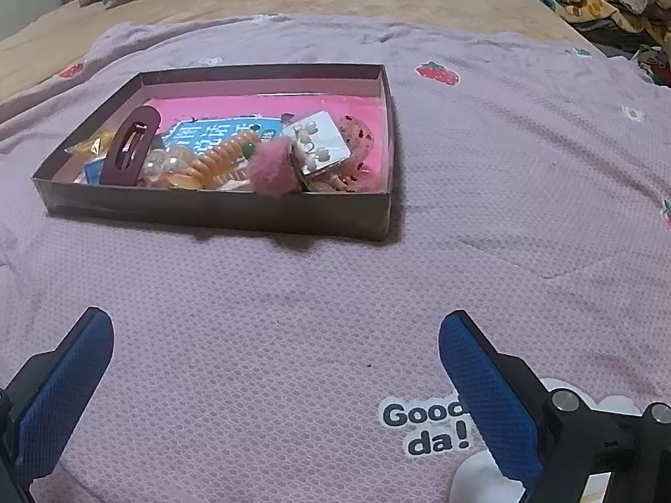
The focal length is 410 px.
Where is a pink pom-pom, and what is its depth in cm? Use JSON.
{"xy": [270, 169], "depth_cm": 24.8}
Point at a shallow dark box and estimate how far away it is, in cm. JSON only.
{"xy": [350, 213], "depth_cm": 26.1}
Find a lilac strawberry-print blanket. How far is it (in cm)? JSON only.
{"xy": [273, 448], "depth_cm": 16.9}
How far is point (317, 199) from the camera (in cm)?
25.9
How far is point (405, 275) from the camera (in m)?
0.240
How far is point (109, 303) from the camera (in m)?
0.247
